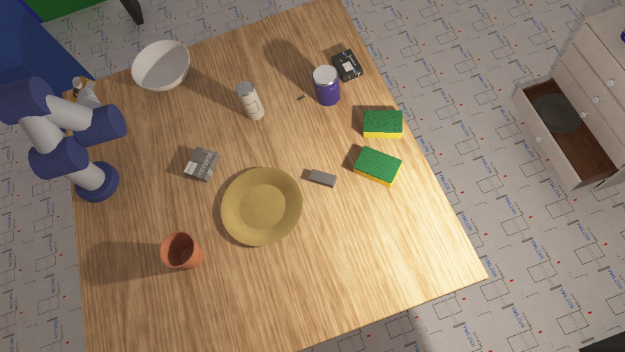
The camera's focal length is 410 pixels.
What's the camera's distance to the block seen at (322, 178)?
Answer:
111.5 cm
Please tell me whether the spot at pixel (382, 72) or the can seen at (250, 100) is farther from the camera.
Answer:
The spot at pixel (382, 72)
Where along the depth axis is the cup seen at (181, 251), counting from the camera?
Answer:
109.3 cm
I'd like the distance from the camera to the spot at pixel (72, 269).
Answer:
208.9 cm
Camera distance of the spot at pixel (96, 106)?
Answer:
110.8 cm
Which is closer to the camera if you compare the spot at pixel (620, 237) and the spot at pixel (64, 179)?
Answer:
The spot at pixel (620, 237)
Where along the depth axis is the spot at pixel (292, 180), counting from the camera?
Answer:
113.1 cm
